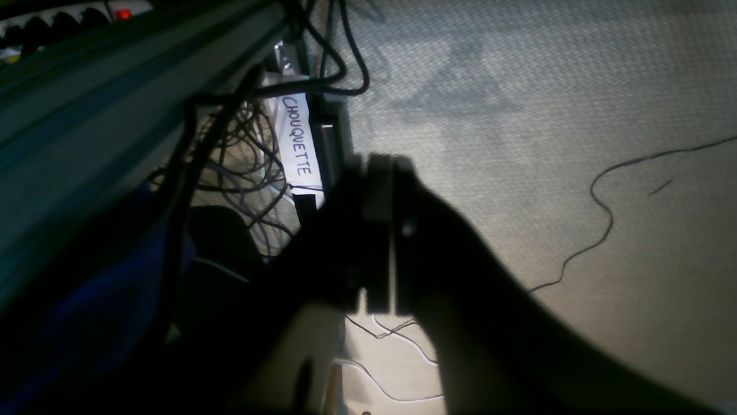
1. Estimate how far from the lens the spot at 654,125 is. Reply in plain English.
The camera sees the spot at 654,125 at a depth of 56.9 cm.
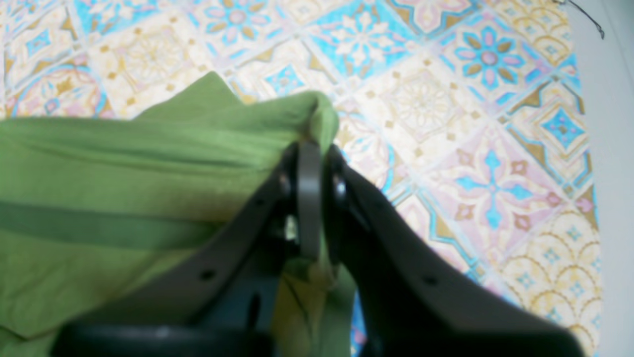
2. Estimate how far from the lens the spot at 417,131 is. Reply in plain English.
The camera sees the spot at 417,131 at a depth of 23.0 cm.
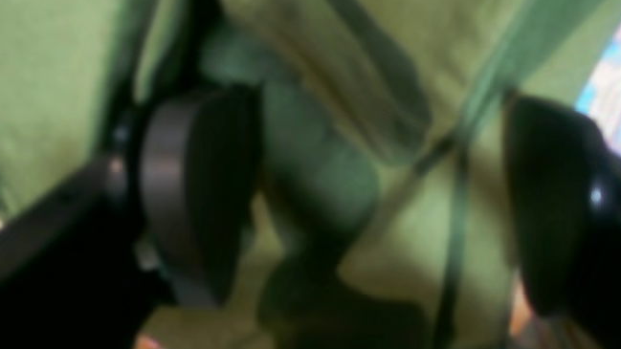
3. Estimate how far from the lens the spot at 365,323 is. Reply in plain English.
The camera sees the spot at 365,323 at a depth of 11.6 cm.
